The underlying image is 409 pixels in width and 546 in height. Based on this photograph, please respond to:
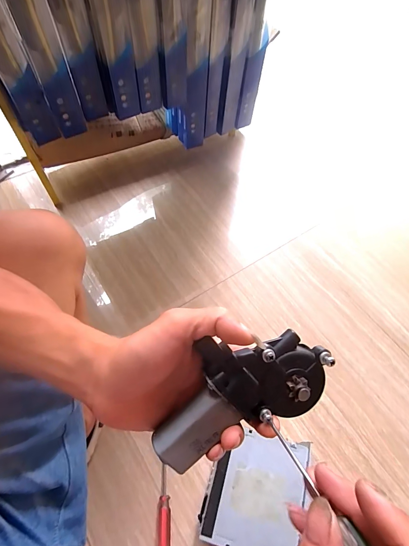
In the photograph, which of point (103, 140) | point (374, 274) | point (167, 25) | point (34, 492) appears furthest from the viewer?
point (103, 140)

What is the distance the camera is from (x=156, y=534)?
0.498 m

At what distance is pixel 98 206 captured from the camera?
912 mm

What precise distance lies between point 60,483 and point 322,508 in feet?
1.150

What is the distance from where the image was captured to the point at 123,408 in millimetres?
201

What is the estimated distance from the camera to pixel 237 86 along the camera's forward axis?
0.830m

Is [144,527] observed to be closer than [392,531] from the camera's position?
No

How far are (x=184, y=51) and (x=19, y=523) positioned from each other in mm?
853

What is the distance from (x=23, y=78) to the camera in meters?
0.550

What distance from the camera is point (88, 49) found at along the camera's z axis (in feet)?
1.964

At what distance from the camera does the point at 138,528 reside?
514mm

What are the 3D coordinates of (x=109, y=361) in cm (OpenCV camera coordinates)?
(-6.5, 6.3, 19.9)

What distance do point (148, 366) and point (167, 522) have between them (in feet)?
1.640

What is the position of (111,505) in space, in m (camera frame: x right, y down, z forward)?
(-0.177, 0.448, 0.533)

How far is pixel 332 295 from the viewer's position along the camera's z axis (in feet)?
2.529

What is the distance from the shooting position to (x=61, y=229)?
0.340 meters

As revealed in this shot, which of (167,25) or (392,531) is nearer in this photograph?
(392,531)

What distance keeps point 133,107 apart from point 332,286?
65.8 centimetres

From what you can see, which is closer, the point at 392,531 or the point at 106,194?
the point at 392,531

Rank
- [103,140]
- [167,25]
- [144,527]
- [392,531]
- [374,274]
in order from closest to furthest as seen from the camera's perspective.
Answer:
[392,531] < [144,527] < [167,25] < [374,274] < [103,140]

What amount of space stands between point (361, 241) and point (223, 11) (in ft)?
2.164

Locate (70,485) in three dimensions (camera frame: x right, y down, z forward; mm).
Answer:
(-169, 271, 355)

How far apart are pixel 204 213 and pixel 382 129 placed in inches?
32.31
